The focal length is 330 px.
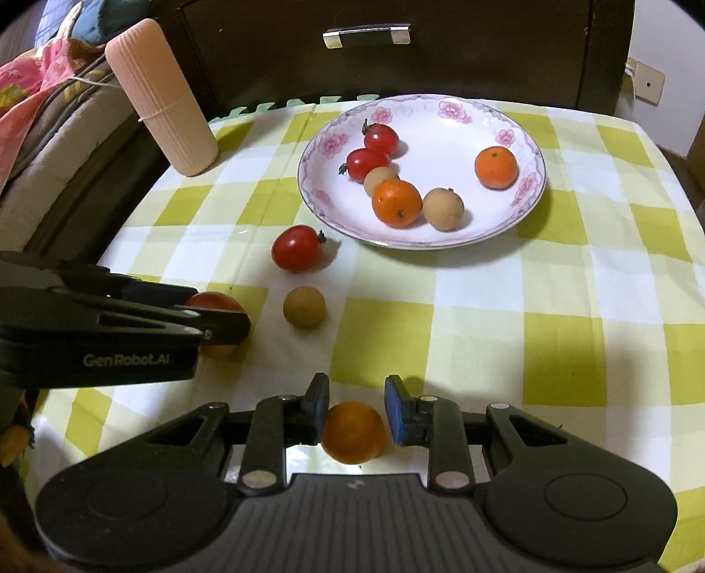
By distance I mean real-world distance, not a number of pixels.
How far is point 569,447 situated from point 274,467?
0.221ft

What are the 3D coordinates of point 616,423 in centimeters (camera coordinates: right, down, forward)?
(15.0, 6.7, 13.5)

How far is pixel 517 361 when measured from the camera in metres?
0.169

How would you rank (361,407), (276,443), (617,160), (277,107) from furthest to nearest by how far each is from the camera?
(277,107), (617,160), (361,407), (276,443)

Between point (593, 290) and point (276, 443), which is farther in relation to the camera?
point (593, 290)

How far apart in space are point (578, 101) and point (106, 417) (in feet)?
1.751

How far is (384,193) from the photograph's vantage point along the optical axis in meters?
0.198

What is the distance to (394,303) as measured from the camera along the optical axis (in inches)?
7.95

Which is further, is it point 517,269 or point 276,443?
point 517,269

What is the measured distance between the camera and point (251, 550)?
0.123ft

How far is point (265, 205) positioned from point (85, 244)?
229 millimetres

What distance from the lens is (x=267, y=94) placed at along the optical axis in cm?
35.1

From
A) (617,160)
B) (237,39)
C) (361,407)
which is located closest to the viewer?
(361,407)

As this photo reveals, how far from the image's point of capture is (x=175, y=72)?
0.216 metres

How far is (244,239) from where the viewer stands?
25.1cm

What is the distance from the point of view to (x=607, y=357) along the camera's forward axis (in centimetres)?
15.4

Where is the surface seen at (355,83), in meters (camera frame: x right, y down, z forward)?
(0.000, -0.255, 0.315)

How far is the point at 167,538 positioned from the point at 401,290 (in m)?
0.186

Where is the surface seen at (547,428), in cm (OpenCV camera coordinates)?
(5.1, 3.2, 7.1)

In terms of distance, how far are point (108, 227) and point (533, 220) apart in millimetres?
429

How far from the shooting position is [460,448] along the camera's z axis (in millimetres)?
68

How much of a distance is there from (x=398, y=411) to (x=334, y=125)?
0.243 metres

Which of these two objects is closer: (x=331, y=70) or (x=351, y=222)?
(x=351, y=222)
